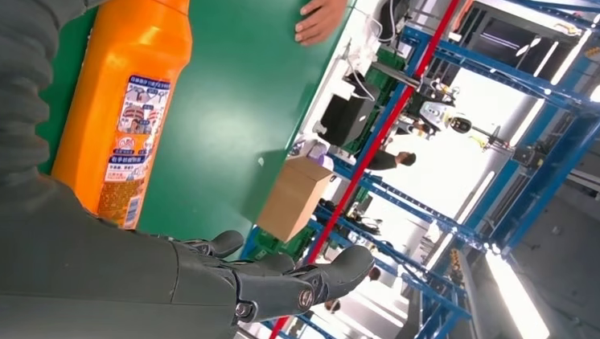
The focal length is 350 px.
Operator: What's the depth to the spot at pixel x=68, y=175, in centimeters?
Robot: 28.2 centimeters
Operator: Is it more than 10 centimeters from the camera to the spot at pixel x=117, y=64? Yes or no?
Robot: Yes
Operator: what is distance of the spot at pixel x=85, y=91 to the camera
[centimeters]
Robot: 26.4 centimeters
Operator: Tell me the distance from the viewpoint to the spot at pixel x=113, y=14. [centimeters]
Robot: 24.8 centimeters
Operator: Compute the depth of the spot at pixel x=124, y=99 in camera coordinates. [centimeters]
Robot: 27.3 centimeters
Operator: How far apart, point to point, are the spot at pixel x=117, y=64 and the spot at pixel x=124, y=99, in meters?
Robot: 0.028 meters
